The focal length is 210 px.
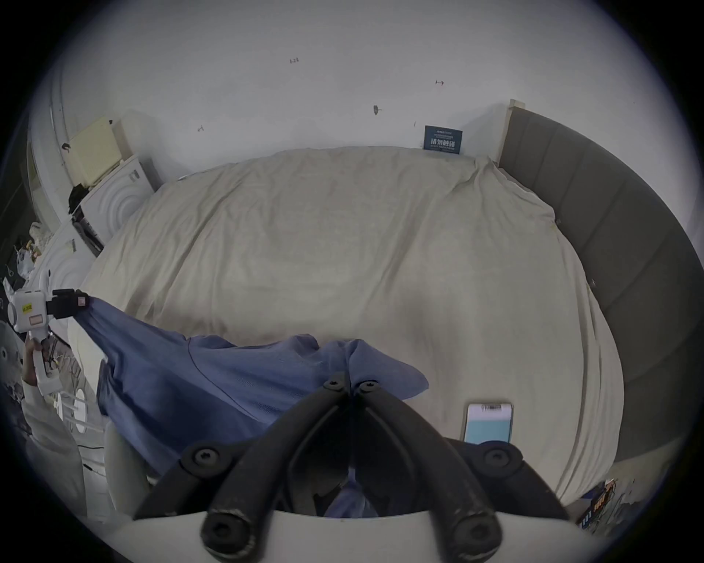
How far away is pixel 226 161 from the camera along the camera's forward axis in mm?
935

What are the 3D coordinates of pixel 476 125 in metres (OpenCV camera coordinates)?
(0.560, -0.703, 0.655)

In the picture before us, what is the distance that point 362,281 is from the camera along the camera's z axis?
33.4 cm

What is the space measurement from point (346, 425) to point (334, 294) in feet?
0.82

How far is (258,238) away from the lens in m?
0.42

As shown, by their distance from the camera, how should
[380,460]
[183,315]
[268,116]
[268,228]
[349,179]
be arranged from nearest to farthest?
[380,460] < [183,315] < [268,228] < [349,179] < [268,116]

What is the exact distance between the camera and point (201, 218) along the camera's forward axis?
517 mm

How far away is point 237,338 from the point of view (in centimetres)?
29.1

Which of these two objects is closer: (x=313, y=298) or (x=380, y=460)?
(x=380, y=460)

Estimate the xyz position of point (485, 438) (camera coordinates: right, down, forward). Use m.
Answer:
(0.169, 0.199, 0.178)

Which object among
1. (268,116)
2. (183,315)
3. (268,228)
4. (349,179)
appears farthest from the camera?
(268,116)

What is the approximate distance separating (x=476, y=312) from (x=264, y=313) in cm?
33.6

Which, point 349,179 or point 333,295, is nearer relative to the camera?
point 333,295

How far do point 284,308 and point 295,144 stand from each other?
0.91 metres

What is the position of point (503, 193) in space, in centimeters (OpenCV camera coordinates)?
(45.1, -26.3, 47.9)

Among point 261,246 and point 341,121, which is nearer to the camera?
point 261,246

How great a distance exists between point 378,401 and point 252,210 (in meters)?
0.56

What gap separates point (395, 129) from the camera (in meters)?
0.76

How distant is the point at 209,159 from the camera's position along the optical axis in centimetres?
92.1

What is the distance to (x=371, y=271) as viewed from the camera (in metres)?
0.34

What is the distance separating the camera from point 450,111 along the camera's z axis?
2.102 ft

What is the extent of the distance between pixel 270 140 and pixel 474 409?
1225 millimetres
